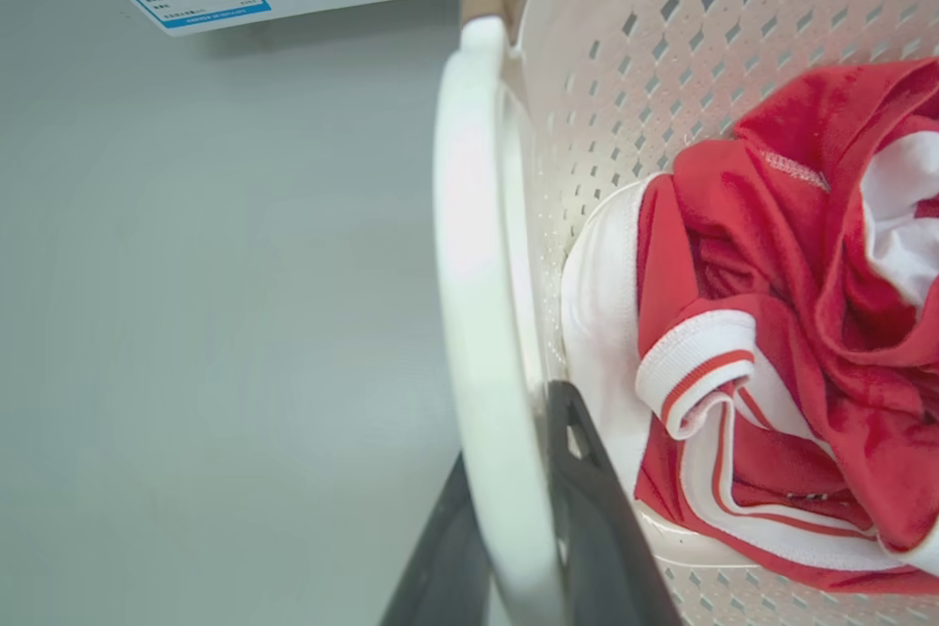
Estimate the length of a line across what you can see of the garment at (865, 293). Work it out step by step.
Actual size ≈ 18.0 cm
Endpoints: (865, 65), (865, 589)
Size in the image = 589 − 65 = 524 px
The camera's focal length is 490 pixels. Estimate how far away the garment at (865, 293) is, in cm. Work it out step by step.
Depth = focal length × actual size / size in the image = 490 × 18.0 / 524 = 16.8 cm
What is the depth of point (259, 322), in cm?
22.7
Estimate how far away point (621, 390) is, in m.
0.164
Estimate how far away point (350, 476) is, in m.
0.231
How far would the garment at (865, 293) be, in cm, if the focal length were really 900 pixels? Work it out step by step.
Depth = focal length × actual size / size in the image = 900 × 18.0 / 524 = 30.9 cm
